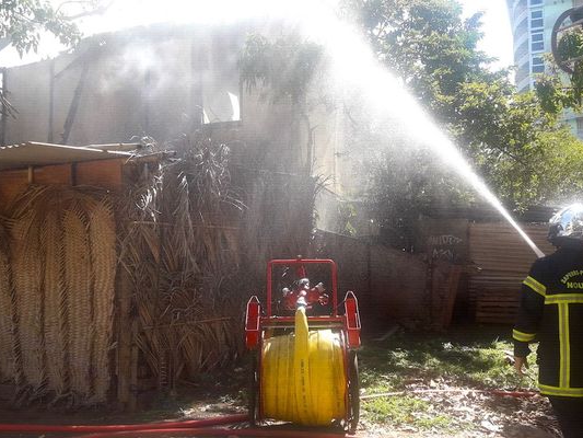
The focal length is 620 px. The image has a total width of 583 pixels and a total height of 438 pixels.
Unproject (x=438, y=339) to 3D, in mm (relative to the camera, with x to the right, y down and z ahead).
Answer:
(2492, 2055, 10544)

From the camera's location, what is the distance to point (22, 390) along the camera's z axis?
6.59 metres

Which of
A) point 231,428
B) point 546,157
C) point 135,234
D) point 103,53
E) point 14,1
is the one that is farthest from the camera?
point 546,157

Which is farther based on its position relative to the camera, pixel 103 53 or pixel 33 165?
pixel 103 53

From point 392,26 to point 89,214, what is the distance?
391 inches

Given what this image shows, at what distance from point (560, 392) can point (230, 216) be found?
5097 mm

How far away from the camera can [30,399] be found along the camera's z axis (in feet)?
21.2

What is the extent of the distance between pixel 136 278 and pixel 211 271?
1.31m

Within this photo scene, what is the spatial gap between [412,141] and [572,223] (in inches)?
395

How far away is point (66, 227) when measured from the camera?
21.3 feet

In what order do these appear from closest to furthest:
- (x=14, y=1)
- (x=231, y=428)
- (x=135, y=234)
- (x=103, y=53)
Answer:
(x=231, y=428) → (x=135, y=234) → (x=14, y=1) → (x=103, y=53)

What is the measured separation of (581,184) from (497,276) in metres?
13.5

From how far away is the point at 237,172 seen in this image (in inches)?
324

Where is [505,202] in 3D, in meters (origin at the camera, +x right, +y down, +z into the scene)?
(5.37, -0.43, 15.55)

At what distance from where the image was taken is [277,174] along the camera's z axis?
9.05m

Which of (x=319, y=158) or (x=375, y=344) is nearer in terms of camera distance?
(x=375, y=344)

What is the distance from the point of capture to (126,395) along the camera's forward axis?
6.22 m

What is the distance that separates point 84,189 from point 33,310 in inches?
57.8

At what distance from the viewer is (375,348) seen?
9.53 metres

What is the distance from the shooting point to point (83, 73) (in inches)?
564

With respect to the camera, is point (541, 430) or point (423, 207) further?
point (423, 207)

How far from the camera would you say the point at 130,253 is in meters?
6.30

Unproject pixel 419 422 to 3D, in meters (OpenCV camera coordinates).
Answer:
(1.19, 1.88, 5.75)
